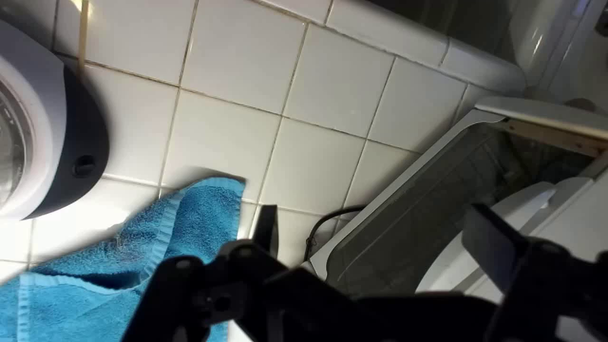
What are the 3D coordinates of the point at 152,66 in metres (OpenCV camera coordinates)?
(-0.152, -0.105, 0.345)

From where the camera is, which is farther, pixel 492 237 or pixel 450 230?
pixel 450 230

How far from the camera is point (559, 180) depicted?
296 millimetres

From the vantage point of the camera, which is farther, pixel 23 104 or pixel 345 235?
pixel 345 235

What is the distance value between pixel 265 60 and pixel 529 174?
0.33 metres

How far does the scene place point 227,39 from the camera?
1.160 feet

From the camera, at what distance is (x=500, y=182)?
0.42m

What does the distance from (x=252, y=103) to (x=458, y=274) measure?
25.9 cm

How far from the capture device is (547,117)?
319 mm

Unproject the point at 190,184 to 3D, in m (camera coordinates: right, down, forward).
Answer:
(-0.129, 0.013, 0.387)

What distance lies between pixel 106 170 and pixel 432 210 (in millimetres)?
362

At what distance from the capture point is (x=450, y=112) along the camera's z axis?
444 mm

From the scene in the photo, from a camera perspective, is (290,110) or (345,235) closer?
(290,110)

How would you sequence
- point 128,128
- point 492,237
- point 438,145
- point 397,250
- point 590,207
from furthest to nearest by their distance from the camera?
point 438,145
point 397,250
point 128,128
point 590,207
point 492,237

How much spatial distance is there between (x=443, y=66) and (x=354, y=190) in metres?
0.18

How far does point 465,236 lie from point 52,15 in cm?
37.6

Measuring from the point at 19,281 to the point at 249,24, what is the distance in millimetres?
361

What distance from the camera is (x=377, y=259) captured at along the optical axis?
0.41 meters

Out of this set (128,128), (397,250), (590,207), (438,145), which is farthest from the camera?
(438,145)

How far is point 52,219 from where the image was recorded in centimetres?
36.7

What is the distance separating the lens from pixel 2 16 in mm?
302

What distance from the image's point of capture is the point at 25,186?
294mm

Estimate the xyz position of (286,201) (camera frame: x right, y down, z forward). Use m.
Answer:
(-0.025, 0.035, 0.431)
